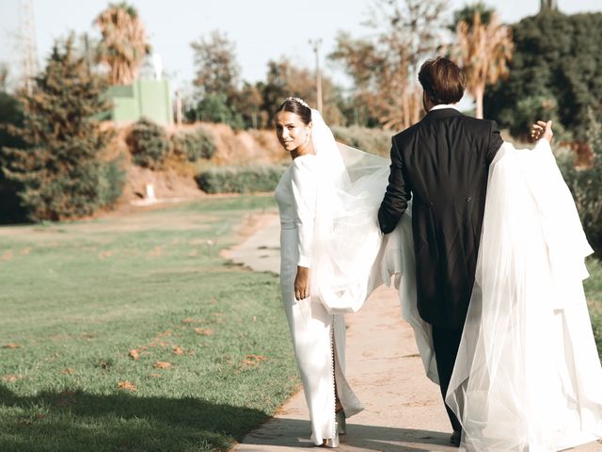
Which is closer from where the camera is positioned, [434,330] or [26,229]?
[434,330]

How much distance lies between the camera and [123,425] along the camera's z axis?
5762 mm

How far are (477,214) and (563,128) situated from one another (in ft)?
191

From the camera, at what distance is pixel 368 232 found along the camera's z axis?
498cm

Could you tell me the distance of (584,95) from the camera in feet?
195

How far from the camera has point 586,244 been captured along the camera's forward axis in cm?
481

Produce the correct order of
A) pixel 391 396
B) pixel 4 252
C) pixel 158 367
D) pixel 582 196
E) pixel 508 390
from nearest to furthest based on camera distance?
pixel 508 390, pixel 391 396, pixel 158 367, pixel 582 196, pixel 4 252

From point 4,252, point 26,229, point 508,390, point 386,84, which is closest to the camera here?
point 508,390

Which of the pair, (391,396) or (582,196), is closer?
(391,396)

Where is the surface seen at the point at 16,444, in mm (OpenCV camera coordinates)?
(-1803, 1386, 5379)

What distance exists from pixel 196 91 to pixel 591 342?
69.6 metres

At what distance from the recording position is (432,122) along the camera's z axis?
4.77 m

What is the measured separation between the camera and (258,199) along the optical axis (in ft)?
145

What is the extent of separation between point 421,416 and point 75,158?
111 feet

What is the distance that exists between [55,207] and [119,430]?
110 feet

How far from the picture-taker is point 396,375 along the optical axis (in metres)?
7.30

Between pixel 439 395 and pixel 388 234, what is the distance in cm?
201

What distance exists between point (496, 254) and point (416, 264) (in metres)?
0.47

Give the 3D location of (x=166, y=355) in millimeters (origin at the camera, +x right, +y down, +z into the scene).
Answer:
(-1343, 1296, 8508)

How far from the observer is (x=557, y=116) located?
6019 centimetres

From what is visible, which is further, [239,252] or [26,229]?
[26,229]

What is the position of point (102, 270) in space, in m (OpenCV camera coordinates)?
(-4.50, 1.01, 19.19)

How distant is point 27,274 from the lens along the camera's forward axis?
1903 centimetres
